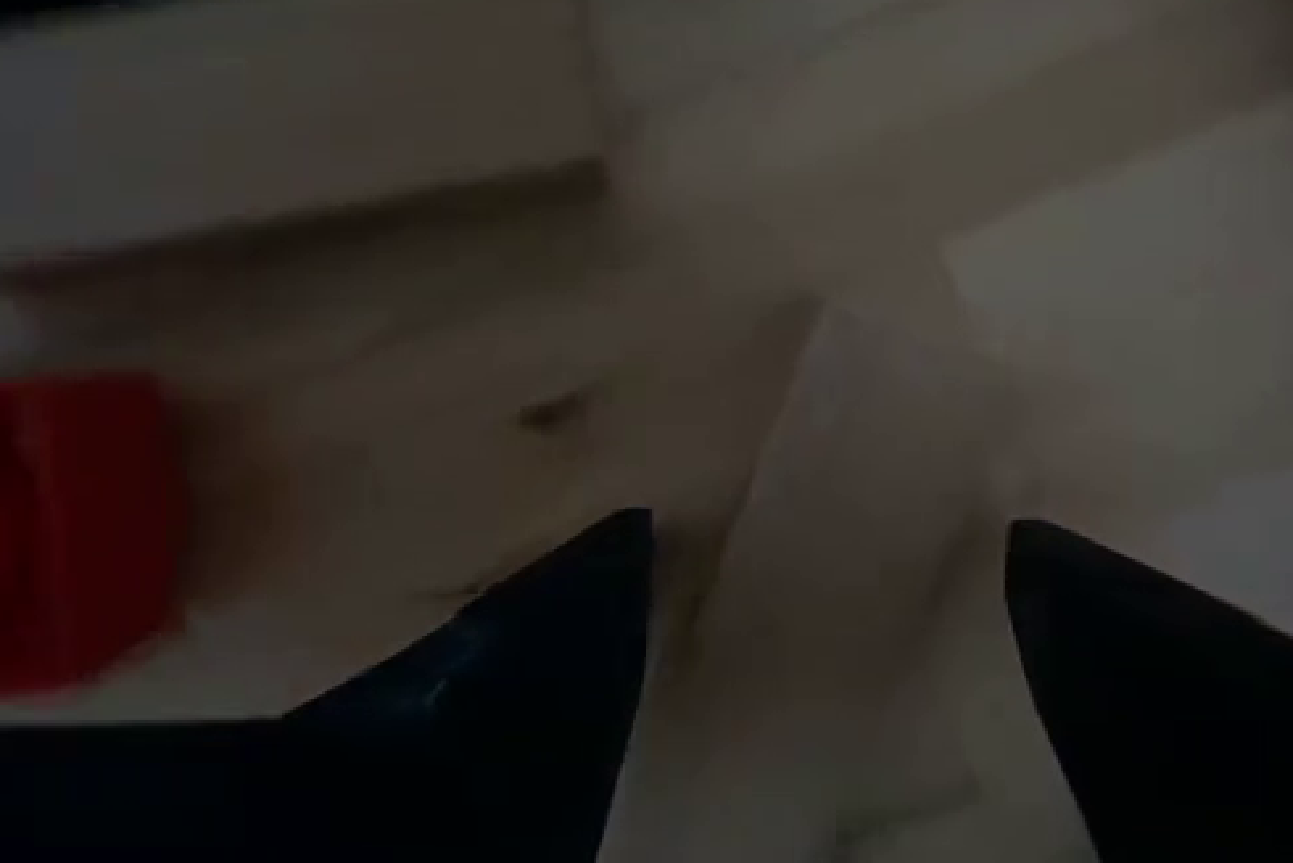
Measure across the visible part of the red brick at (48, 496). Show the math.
Physical span ≈ 3.2 cm
Endpoints: (48, 378), (48, 690)
Span in pixels = 690 - 378 = 312 px
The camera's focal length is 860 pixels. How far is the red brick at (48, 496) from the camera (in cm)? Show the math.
Depth = focal length · physical span / span in pixels = 860 · 3.2 / 312 = 8.8 cm
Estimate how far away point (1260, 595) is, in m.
0.120
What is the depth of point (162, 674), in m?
0.109
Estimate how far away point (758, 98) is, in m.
0.111
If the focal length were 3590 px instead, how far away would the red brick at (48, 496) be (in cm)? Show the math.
Depth = focal length · physical span / span in pixels = 3590 · 3.2 / 312 = 36.8 cm
